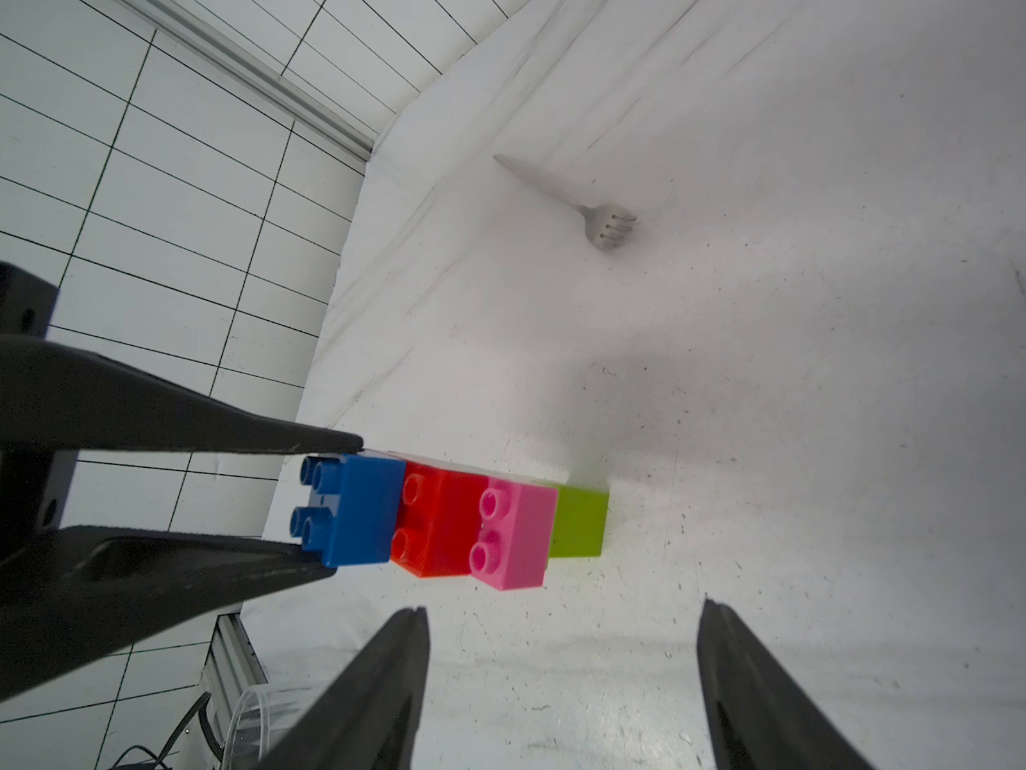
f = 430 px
<question>Counting objects from the left edge of the photo, would the pink brick at (509, 552) be counted before the blue toy block at (342, 525)?
A) no
B) yes</question>
<answer>A)</answer>
<question>Sliding the pink brick at (509, 552) away from the blue toy block at (342, 525)? Push it left or right, as the camera sees it?
A) left
B) right</question>
<answer>B)</answer>
<question>Suppose a radar at the camera lens pinged once. Would the echo off the lime green brick at (578, 533) arrive after the echo off the pink brick at (509, 552)?
A) no
B) yes</question>
<answer>B)</answer>
<question>Does `assert z(the pink brick at (509, 552)) >= z(the lime green brick at (578, 533))` pass, with z the distance along the camera's optical axis?
A) no
B) yes</question>
<answer>A)</answer>
